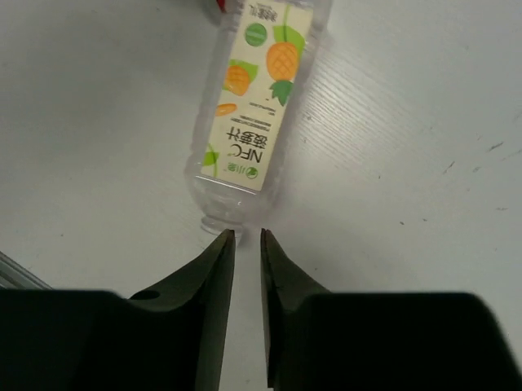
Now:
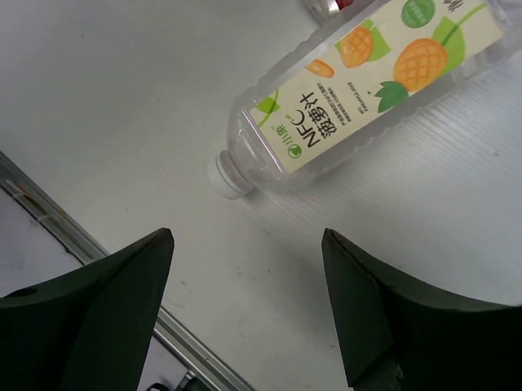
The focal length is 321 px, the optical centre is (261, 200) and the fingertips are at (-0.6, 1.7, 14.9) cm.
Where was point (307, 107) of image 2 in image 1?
[236, 138]
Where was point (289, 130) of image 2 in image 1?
[237, 162]
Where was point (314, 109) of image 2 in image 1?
[242, 136]
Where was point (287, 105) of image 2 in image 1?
[223, 147]
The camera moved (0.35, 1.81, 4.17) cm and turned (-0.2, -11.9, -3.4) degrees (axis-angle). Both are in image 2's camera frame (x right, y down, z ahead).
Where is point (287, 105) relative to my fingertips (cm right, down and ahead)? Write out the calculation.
Match in image 1: (223, 147)
Lens distortion: small
Corrected for the turn = (223, 147) rotated by (0.2, 11.9, 3.4) degrees = (293, 146)
Disparity in y = 146 - 105 = 41 px
Pixels from centre = 146 - 200 = -54 px
Depth = (focal length · move down - pixels from centre · move ahead) / disparity = (321 · 1.81 - (-54) · 4.17) / 41 = (581.01 - (-225.18)) / 41 = 806.19 / 41 = 19.7 cm
Right of the camera = (x - centre x) · depth / focal length = (287 - 261) · 19.7 / 321 = 1.6 cm
Down from the camera = (y - centre y) · depth / focal length = (105 - 200) · 19.7 / 321 = -5.8 cm
Offset = (right, down, depth) - fingertips = (1.6, -5.8, 19.7) - (-0.6, 1.7, 14.9) = (2.2, -7.5, 4.8) cm
Would closing now pinch that exact spot? no
